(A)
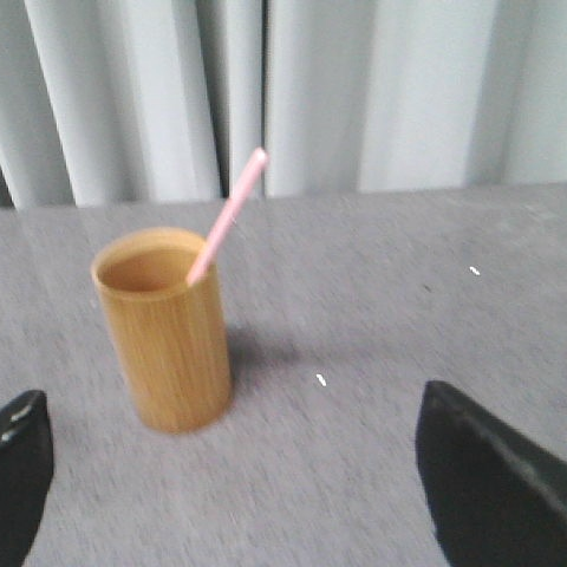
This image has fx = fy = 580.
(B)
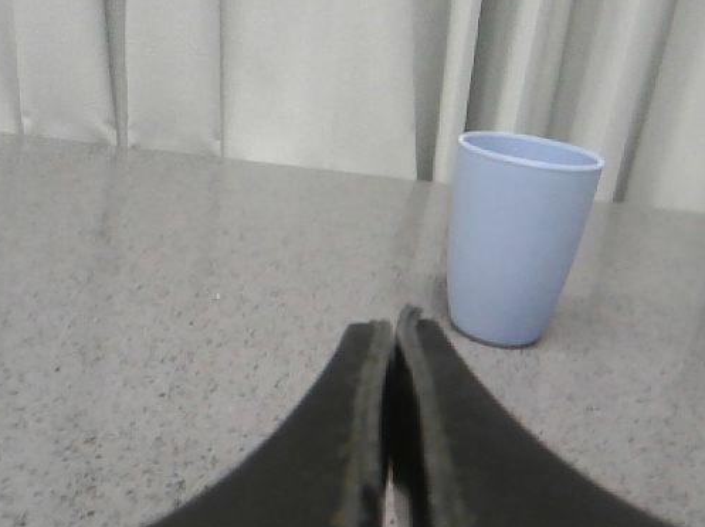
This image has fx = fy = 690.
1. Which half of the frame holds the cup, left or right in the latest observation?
right
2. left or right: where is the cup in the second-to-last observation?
left
